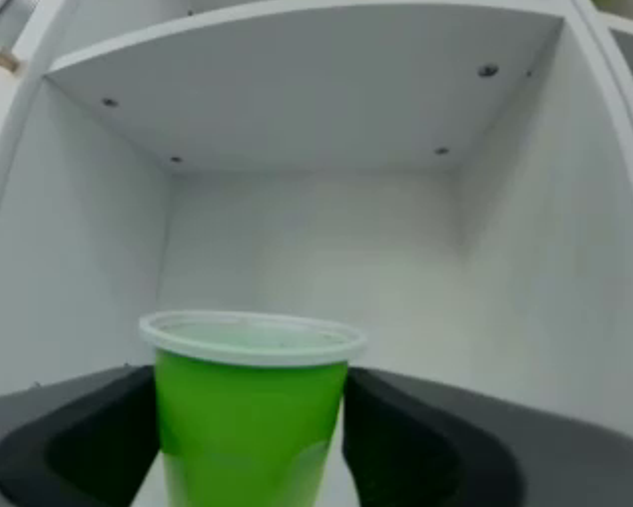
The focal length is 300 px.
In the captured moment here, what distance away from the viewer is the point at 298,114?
257 mm

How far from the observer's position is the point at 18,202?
6.35 inches

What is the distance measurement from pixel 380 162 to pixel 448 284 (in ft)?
0.540

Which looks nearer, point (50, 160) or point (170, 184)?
point (50, 160)

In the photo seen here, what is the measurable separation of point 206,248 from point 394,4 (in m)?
0.336

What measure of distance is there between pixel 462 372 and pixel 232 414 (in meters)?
0.344

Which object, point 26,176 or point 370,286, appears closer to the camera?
point 26,176

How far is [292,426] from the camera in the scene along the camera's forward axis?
7.7cm

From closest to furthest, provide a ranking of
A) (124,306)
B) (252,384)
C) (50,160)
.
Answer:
(252,384), (50,160), (124,306)

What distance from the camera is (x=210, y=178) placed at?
1.280ft

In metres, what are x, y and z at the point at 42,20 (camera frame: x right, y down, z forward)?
(-0.244, -0.213, 0.154)

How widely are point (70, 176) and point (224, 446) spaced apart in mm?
271

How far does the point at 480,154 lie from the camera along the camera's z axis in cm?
29.9

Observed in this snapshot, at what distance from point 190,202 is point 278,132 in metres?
0.179

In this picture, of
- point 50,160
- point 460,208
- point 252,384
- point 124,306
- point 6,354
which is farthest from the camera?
point 460,208

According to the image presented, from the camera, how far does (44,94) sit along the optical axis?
167 mm

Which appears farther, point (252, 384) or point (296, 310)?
point (296, 310)

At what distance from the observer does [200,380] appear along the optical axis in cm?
7.1

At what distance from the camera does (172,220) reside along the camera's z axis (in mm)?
387

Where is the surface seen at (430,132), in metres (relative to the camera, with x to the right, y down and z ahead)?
(0.116, -0.116, 0.284)

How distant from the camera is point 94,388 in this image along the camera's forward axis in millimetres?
59

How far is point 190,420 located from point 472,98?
11.17 inches

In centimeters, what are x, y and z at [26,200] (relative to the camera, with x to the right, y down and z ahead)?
(-22.8, -3.6, 16.9)
